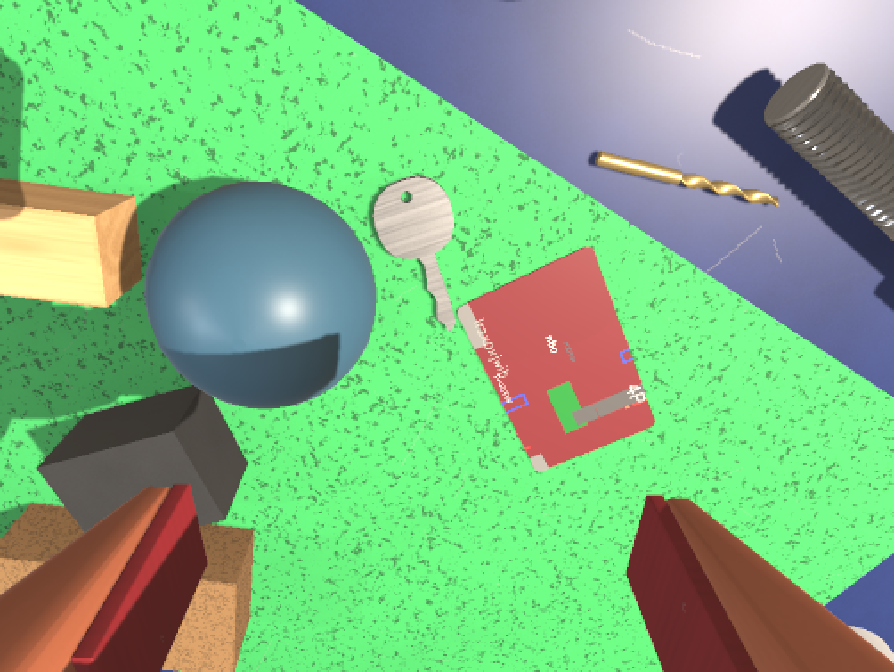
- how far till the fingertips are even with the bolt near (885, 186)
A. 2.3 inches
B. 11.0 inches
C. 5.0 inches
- C. 5.0 inches
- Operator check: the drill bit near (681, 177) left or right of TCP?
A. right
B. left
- A. right
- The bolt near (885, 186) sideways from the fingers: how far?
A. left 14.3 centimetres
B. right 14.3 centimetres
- B. right 14.3 centimetres
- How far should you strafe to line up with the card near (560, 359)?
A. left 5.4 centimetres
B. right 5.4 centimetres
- B. right 5.4 centimetres
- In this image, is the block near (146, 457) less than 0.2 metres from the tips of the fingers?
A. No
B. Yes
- B. Yes
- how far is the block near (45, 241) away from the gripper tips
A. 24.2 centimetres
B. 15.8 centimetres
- B. 15.8 centimetres
